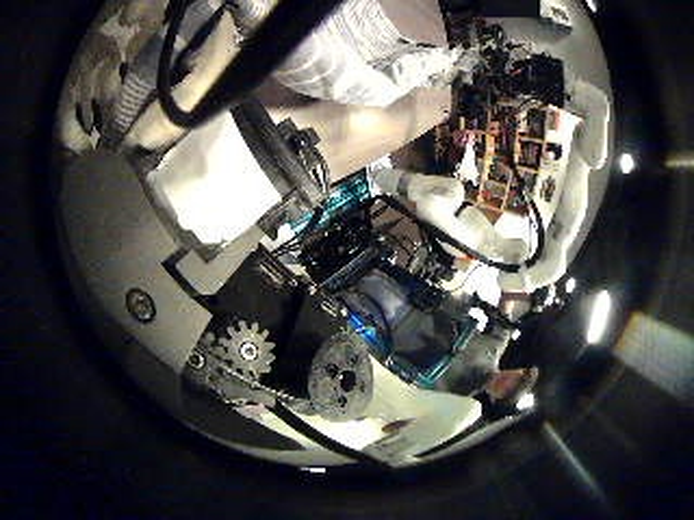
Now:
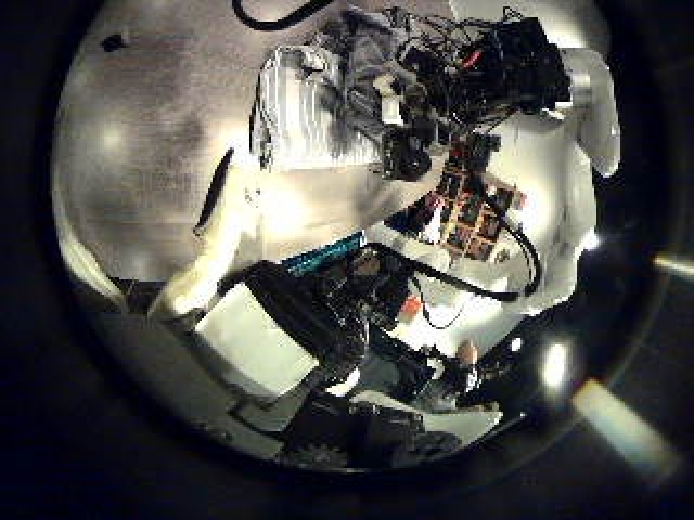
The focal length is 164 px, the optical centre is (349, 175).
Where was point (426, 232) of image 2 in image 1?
[461, 171]
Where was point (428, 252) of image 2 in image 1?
[436, 183]
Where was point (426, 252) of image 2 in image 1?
[433, 184]
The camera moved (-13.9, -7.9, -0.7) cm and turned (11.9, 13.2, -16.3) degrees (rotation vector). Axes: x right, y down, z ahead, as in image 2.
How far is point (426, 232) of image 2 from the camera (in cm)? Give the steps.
Same point in image 1: (461, 171)
Lens distortion: too large to triangulate
Estimated depth ≈ 162.8 cm
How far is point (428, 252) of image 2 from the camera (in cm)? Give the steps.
Same point in image 1: (436, 183)
Lens distortion: too large to triangulate
Estimated depth ≈ 47.4 cm
